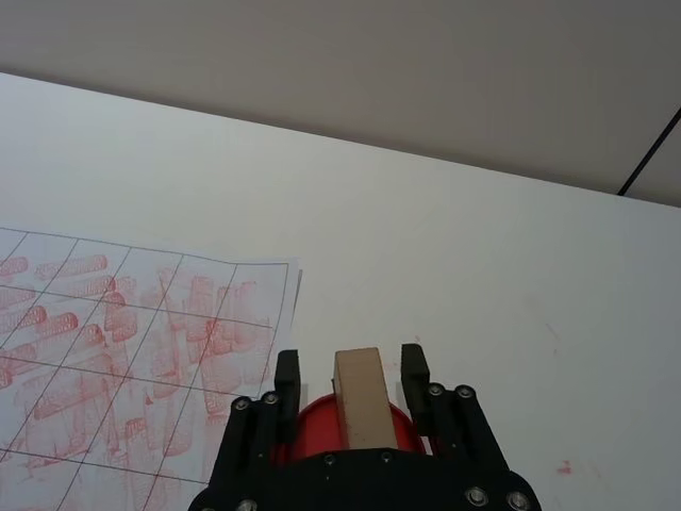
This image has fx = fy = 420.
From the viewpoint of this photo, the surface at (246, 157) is thirty-one centimetres away.
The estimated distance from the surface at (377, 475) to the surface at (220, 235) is nineteen centimetres.
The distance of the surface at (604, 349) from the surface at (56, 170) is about thirty-seven centimetres.
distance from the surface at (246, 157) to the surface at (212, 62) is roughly eight centimetres
